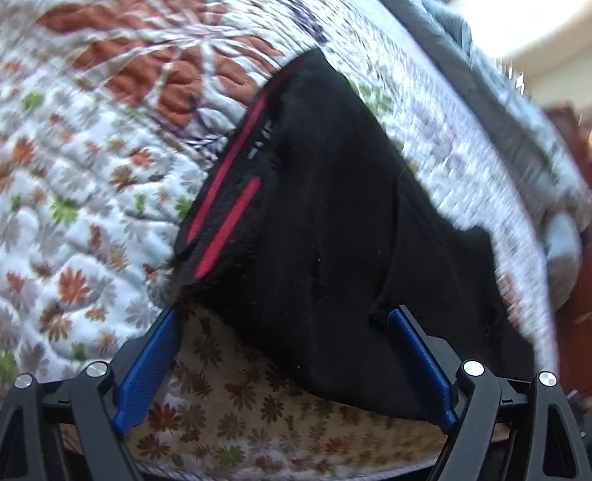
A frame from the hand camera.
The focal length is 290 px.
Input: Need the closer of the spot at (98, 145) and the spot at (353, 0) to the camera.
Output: spot at (98, 145)
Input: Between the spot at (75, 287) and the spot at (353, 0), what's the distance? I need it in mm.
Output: 789
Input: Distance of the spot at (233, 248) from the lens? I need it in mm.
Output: 82
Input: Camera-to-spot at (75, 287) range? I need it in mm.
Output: 84
